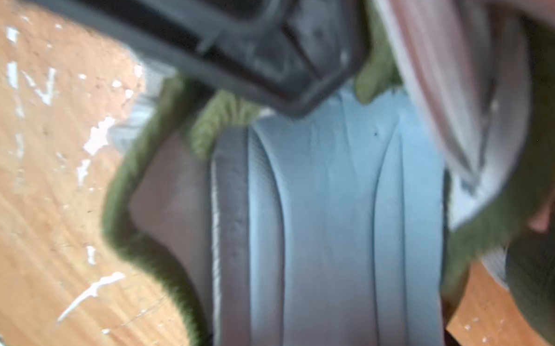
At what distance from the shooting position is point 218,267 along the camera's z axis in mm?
82

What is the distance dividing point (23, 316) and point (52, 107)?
4.59 inches

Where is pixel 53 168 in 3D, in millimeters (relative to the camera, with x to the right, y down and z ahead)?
(-105, -2, 172)

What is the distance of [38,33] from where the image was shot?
15.4 cm

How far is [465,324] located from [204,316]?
0.145 m

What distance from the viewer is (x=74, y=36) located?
15.1cm

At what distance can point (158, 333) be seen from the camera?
0.190 m

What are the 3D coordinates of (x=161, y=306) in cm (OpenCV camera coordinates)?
(-6.1, 6.8, 18.5)

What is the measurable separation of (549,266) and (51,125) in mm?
224

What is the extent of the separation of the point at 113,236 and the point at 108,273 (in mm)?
132

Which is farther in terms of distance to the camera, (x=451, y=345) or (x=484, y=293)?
(x=484, y=293)

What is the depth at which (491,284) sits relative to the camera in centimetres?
14.6

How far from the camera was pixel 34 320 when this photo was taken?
0.662 ft

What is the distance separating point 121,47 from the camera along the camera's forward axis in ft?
0.488

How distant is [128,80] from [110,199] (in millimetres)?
101

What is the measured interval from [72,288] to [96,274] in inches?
0.67

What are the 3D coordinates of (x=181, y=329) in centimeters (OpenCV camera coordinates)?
(-5.1, 8.2, 18.7)

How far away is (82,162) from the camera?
168 mm

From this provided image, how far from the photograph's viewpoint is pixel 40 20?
0.152 metres
